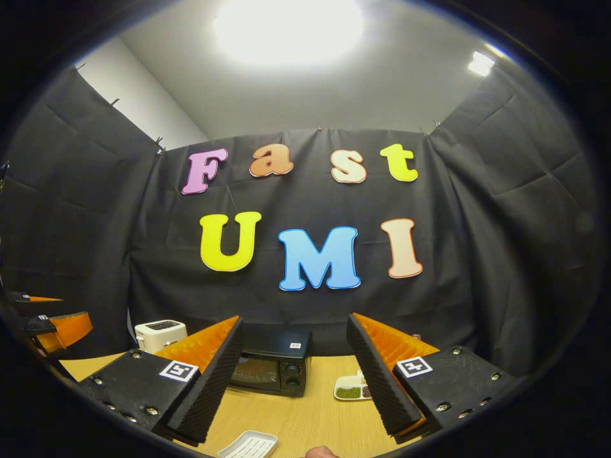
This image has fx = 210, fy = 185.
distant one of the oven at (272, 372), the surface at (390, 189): the surface at (390, 189)
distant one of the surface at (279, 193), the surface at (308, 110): the surface at (308, 110)
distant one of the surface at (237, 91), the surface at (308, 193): the surface at (237, 91)
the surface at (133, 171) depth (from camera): 92 centimeters
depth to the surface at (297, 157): 99 centimeters
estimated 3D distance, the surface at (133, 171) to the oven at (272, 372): 142 centimeters
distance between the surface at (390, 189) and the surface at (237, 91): 191 centimeters
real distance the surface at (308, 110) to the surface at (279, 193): 149 centimeters
